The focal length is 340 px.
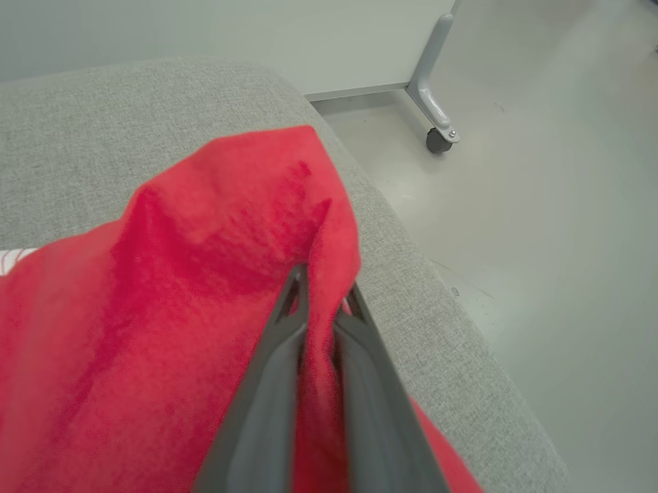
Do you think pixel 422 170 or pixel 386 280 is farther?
pixel 422 170

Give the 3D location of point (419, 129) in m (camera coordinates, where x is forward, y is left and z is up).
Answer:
(0.963, -0.252, 0.329)

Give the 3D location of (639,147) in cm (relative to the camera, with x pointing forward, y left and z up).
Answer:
(114.7, -102.5, 32.8)

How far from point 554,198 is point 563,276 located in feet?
0.799

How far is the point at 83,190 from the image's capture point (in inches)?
7.66

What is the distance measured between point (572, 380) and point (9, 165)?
89.5 centimetres

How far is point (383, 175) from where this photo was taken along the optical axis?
2.763ft

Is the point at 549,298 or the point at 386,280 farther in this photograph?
the point at 549,298

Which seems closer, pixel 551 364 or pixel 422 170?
pixel 551 364

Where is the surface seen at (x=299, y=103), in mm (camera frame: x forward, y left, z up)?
(317, 28, 135)

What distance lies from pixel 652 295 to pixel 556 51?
42.27 inches

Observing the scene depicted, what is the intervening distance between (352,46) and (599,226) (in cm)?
78.1

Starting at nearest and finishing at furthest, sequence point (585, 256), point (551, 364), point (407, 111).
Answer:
point (551, 364)
point (585, 256)
point (407, 111)

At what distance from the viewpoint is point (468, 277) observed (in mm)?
749

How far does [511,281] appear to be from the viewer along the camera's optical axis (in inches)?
30.24

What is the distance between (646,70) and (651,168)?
2.336ft

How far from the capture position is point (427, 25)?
75.2 centimetres

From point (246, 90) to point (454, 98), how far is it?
966 millimetres

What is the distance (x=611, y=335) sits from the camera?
2.473 ft

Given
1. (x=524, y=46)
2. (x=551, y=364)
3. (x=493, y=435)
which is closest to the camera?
(x=493, y=435)

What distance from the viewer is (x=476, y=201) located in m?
0.869

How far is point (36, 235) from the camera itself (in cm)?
17.1

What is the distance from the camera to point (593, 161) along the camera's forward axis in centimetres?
105.1
